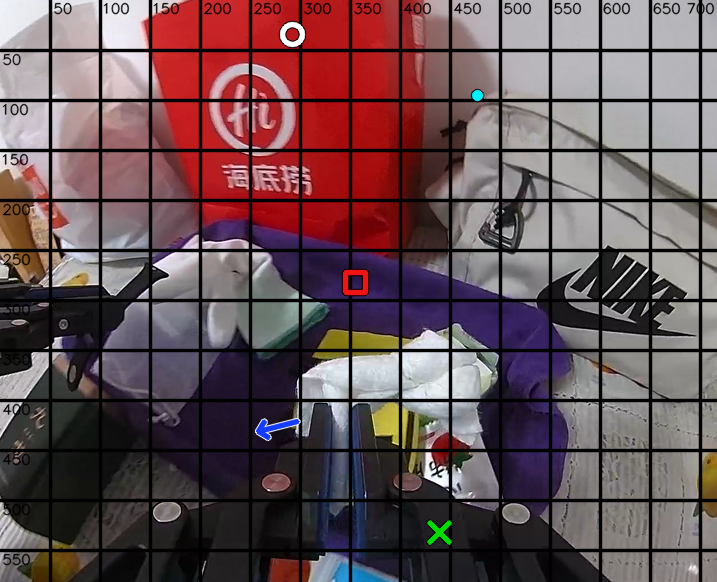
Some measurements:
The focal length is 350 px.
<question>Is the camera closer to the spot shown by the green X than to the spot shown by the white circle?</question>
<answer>yes</answer>
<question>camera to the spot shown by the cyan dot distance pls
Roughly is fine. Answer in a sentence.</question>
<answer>The depth at the spot shown by the cyan dot is 31 cm.</answer>
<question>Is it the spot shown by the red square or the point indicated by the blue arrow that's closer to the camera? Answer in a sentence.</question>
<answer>Looking at the spot shown by the red square and the point indicated by the blue arrow, the camera sits closer to the point indicated by the blue arrow.</answer>
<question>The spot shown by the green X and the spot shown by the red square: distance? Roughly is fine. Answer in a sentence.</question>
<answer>The direct distance between the spot shown by the green X and the spot shown by the red square works out to 26 cm.</answer>
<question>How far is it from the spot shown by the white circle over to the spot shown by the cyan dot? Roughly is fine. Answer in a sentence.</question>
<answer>The spot shown by the cyan dot lies at a distance from the spot shown by the white circle of about 20 cm.</answer>
